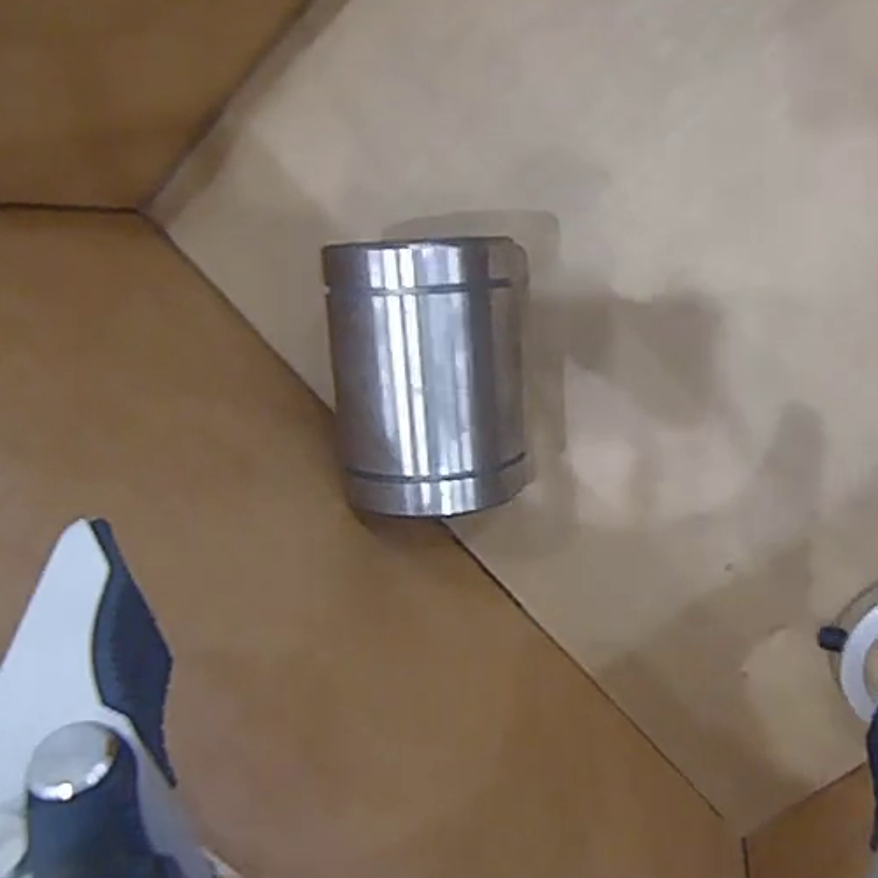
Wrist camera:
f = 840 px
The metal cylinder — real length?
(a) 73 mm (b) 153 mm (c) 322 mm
a
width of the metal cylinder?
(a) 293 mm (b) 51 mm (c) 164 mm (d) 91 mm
b
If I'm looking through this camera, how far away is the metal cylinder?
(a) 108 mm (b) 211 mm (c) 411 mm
b
